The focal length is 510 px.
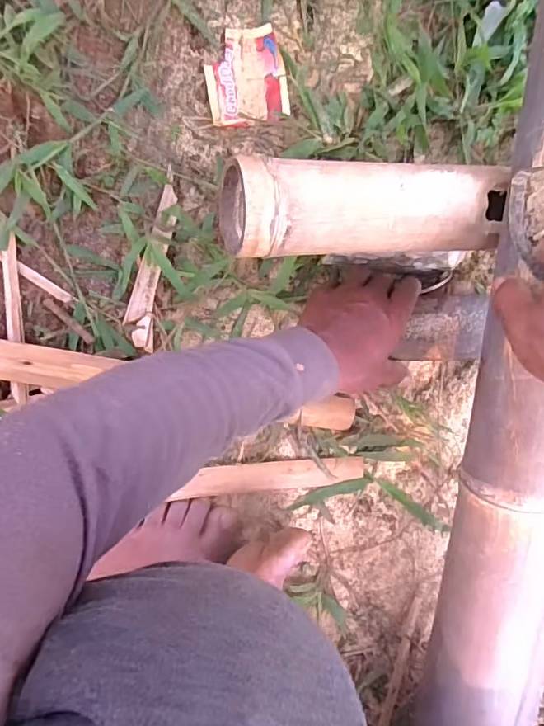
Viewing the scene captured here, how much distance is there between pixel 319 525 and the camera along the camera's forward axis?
0.530 metres

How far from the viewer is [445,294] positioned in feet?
1.634

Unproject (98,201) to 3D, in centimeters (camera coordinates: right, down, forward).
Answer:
(-16.2, -15.1, 47.6)

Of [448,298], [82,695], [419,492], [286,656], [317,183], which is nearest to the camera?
[82,695]

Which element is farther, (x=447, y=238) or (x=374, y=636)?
(x=374, y=636)

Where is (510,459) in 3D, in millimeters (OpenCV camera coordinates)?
(183, 74, 390)

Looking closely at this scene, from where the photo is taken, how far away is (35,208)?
0.468 m

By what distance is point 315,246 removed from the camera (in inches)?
14.88

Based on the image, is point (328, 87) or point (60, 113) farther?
point (328, 87)

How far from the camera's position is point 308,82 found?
49.9 cm

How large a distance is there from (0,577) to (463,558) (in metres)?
0.376

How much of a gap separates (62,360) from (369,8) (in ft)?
1.480

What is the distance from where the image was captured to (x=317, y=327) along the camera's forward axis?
1.368ft

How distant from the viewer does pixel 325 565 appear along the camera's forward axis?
0.531 meters

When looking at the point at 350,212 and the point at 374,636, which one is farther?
the point at 374,636

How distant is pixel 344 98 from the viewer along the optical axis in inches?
19.69

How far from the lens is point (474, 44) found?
51.3 cm

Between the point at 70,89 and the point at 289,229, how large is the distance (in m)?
0.262

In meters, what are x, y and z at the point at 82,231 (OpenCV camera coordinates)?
(-0.179, -0.124, 0.480)

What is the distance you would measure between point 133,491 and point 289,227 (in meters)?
0.205

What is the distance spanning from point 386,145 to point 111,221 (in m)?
0.285

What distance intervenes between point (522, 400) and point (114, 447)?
0.296 metres

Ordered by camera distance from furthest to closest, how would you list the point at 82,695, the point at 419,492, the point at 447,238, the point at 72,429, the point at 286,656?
the point at 419,492, the point at 447,238, the point at 72,429, the point at 286,656, the point at 82,695
